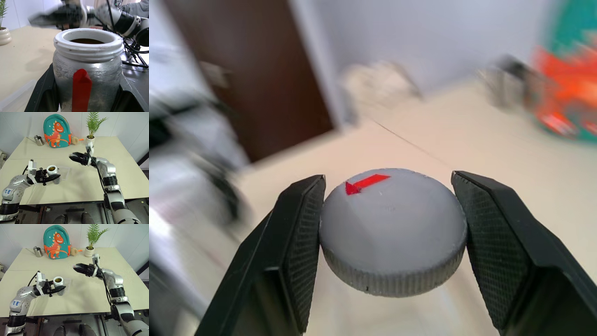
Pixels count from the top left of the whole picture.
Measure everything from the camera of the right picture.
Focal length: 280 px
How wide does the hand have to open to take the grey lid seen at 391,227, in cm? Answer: 4.3 cm.
